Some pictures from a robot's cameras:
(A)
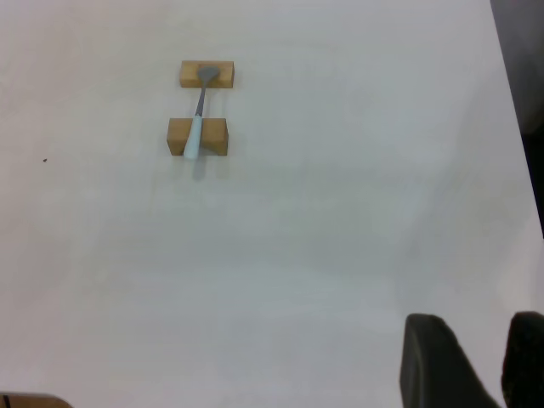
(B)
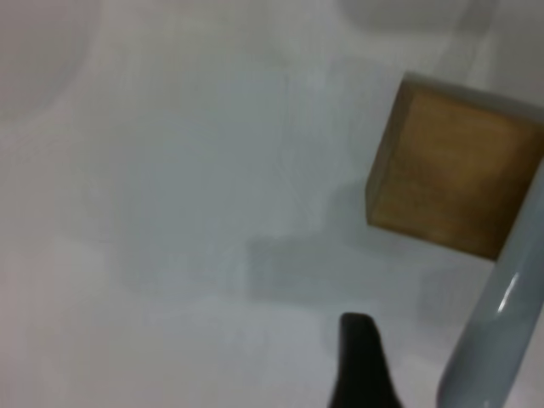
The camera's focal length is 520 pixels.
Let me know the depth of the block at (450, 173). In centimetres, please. It's about 12.5 cm away.
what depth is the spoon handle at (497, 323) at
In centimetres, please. Roughly 11.8 cm from the viewpoint.
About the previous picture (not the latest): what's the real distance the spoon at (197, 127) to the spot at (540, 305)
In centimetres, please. 37.3 cm
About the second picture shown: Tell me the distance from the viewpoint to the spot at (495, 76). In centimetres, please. Close to 14.0 cm.
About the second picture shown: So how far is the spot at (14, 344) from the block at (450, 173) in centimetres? That's roughly 16.3 cm.
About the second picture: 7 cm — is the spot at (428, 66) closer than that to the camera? No.
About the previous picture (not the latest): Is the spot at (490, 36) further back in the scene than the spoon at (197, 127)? Yes.
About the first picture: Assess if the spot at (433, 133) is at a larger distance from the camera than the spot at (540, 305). Yes.
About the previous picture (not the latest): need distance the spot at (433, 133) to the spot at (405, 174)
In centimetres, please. Straight line: 6.6 cm.
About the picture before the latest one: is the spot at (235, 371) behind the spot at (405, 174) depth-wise No.
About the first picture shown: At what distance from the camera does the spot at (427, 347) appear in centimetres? Maybe 10.5 cm.
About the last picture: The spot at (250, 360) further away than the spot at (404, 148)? Yes.
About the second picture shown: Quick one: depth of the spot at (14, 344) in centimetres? It's roughly 19.2 cm from the lens.
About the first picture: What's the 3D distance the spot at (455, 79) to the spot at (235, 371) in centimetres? 41.9 cm
